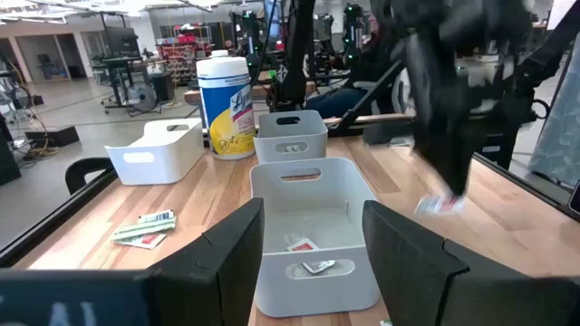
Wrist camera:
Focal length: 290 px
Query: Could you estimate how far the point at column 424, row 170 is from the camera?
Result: 0.555 metres.
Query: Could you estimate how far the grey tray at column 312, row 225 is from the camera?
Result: 0.419 metres.
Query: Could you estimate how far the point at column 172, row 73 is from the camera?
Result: 4.457 metres.
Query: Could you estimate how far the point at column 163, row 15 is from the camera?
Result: 4.248 metres.
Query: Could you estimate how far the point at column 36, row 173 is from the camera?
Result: 2.993 metres.
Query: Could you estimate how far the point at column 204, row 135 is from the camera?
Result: 0.790 metres.
